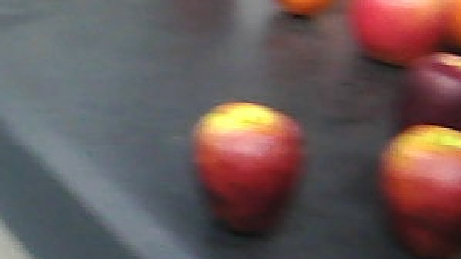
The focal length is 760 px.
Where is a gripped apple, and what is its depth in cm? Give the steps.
Position in the image: (250, 156)
Endpoints: (249, 104), (249, 233)
Size in the image = 233 - 104 = 129 px
Actual size: about 8.9 cm
Depth = focal length * actual size / size in the image = 760 * 8.9 / 129 = 52.4 cm
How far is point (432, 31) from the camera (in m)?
0.754
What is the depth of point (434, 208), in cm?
49.7
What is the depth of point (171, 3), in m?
0.907
